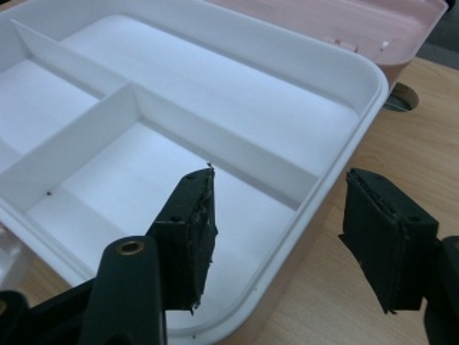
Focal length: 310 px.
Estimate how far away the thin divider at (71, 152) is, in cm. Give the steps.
Physical size ≈ 3.1 cm
Edge pixels: (57, 133), (81, 165)
Apparent size = √((81 - 57)² + (165 - 133)²) = 40 px
Distance from the camera = focal length · physical size / apparent size = 310 · 3.1 / 40 = 24.0 cm
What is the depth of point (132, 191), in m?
0.24
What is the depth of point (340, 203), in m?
0.26
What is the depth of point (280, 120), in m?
0.27
